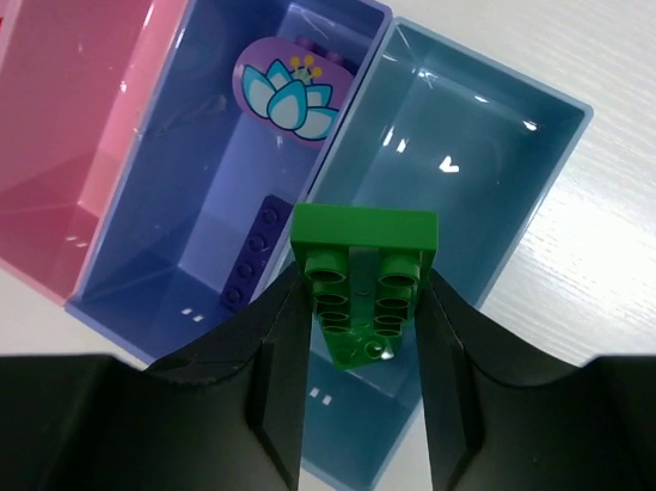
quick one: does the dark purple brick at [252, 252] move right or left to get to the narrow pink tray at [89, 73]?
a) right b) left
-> b
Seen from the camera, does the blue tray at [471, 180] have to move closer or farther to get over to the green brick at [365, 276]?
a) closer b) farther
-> a
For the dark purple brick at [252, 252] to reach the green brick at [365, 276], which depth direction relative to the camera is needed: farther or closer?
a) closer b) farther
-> a
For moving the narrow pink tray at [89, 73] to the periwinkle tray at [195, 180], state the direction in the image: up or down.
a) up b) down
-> b
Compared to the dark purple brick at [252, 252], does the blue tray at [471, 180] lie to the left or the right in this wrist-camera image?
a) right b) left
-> a
